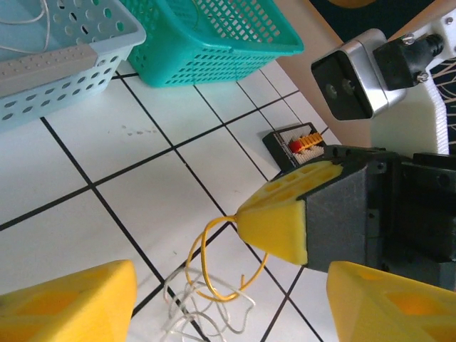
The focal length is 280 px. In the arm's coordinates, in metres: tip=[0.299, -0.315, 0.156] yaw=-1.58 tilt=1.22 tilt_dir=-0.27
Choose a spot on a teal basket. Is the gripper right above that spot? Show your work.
Teal basket: pixel (201, 40)
Spot straight below the gripper: (100, 334)
Error right in the image: about -0.006 m, ignoring height (the point only appears right of the landing spot because of the viewpoint)
Error up in the image: about 0.208 m
Image right, in the arm's axes = (cos(yaw), sin(yaw)) = (cos(-1.58), sin(-1.58)) = (-0.009, -1.000)
Image up, in the arm's axes = (-sin(yaw), cos(yaw)) = (1.000, -0.009)
Move = error right * image right + error up * image up = -0.006 * (-0.009, -1.000) + 0.208 * (1.000, -0.009) = (0.208, 0.004) m
New position = tip + move = (0.299, -0.315) + (0.208, 0.004) = (0.507, -0.311) m
Length of the move = sqrt(0.208^2 + 0.004^2) = 0.208 m
Lined up (within 0.02 m)? 0.208 >= 0.02, so no
